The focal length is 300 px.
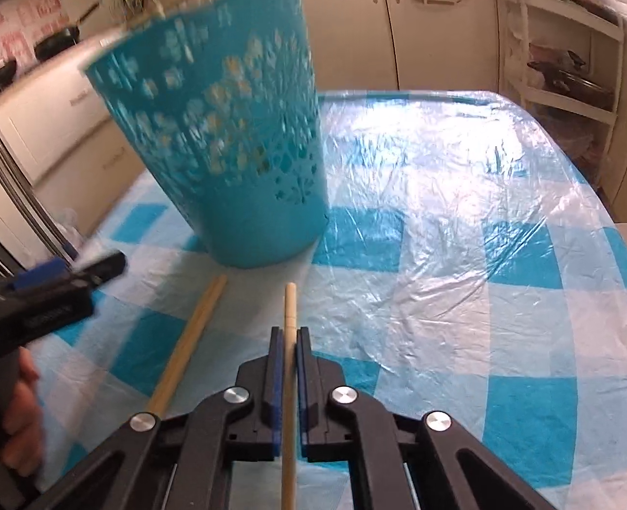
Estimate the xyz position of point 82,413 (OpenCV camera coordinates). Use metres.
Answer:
(-0.153, 0.106, 0.135)

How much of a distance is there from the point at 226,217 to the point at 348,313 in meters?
0.085

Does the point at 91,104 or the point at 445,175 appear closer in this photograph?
the point at 445,175

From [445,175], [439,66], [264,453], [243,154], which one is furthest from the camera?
[439,66]

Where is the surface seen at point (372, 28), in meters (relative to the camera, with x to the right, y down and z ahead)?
(0.211, -0.749, 0.773)

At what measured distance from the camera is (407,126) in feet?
0.932

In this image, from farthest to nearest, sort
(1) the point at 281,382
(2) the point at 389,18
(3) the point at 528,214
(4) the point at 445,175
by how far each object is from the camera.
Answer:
(2) the point at 389,18 > (4) the point at 445,175 > (3) the point at 528,214 > (1) the point at 281,382

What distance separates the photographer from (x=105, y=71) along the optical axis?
87 mm

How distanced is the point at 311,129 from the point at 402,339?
0.121 meters

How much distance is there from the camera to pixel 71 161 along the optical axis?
82.7cm

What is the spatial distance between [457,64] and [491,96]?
2.220 feet

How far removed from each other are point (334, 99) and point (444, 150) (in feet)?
0.594

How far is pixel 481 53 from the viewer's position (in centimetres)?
70.0

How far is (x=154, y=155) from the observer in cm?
12.7

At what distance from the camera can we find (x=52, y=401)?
0.140 meters

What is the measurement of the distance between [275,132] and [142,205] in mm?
228

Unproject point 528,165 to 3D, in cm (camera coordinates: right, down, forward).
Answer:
(19.7, -8.2, 21.2)

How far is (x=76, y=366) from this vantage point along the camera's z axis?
0.531ft

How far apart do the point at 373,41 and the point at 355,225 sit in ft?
3.089

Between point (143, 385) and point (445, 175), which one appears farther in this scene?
point (445, 175)

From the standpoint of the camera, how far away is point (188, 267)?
210mm

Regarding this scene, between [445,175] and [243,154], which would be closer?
[243,154]

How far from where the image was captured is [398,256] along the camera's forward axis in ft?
0.595
